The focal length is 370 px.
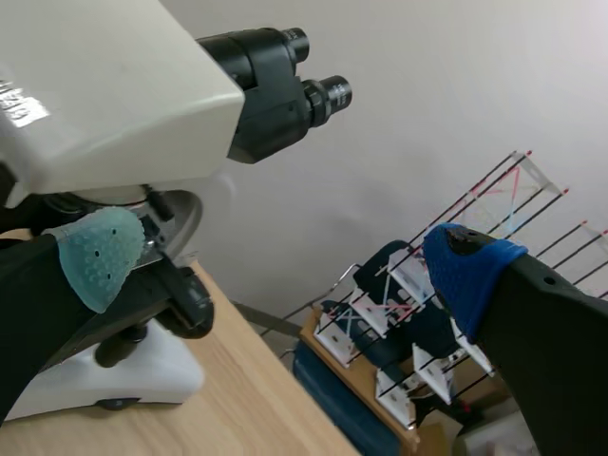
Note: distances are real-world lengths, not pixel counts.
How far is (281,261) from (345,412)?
2.136 feet

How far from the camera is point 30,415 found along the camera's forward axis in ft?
1.045

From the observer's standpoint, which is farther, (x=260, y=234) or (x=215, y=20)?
(x=260, y=234)

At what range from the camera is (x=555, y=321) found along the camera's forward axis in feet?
0.233

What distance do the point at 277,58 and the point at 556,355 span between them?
21.7 centimetres

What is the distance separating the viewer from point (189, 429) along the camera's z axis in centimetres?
40.8

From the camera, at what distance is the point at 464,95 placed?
4.066 ft

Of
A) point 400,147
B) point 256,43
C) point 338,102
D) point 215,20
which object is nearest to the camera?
point 256,43

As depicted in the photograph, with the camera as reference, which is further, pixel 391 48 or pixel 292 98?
pixel 391 48

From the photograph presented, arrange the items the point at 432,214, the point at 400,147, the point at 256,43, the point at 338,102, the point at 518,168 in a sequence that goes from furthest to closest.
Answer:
the point at 432,214
the point at 400,147
the point at 518,168
the point at 338,102
the point at 256,43

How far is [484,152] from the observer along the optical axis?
1.374 metres

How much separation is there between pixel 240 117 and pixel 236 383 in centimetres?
39.4

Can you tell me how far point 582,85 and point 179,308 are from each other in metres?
1.531

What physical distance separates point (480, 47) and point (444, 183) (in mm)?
489

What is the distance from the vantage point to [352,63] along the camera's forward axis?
1137 mm

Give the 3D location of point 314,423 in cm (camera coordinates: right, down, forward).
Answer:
(0.7, 29.1, 54.5)

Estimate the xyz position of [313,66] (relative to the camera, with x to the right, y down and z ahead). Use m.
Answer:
(0.009, -0.484, 1.120)

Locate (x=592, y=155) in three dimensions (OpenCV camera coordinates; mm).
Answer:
(1093, -275, 1420)

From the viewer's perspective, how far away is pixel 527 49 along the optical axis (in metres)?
1.171

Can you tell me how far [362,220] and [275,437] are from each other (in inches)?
43.07

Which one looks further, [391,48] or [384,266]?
[384,266]

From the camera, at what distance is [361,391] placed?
123.1 centimetres

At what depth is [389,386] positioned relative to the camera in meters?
1.345
